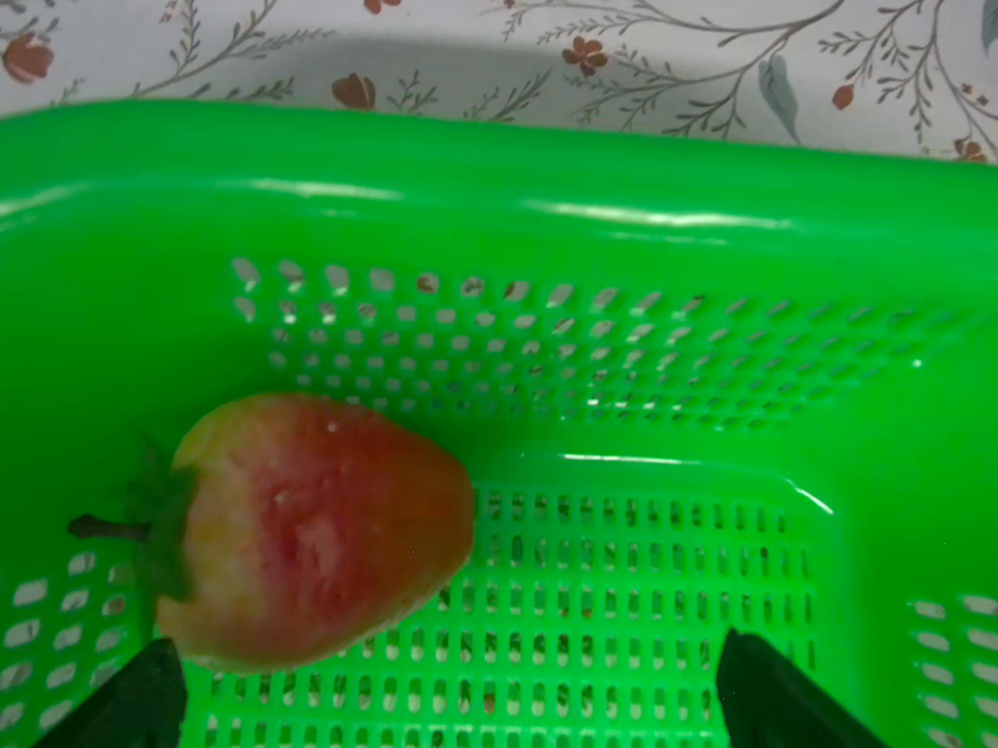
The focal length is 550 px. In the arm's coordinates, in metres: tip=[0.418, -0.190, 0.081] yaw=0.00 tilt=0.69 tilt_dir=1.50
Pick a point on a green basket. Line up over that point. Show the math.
Green basket: pixel (837, 406)
Spot straight below the gripper: (434, 601)
Gap right in the image ≈ 0.096 m
Gap up in the image ≈ 0.047 m
Image right, in the arm's axes = (cos(yaw), sin(yaw)) = (cos(0.00), sin(0.00)) = (1.000, 0.000)
Image up, in the arm's axes = (-sin(yaw), cos(yaw)) = (0.000, 1.000)
Move = gap right × image right + gap up × image up = 0.096 × (1.000, 0.000) + 0.047 × (0.000, 1.000) = (0.096, 0.047) m
Goal = tip + move = (0.418, -0.190) + (0.096, 0.047) = (0.514, -0.143) m
Distance to move = √(0.096² + 0.047²) = 0.107 m
Lined up to begin with (within 0.02 m)? 0.107 ≥ 0.02, so no
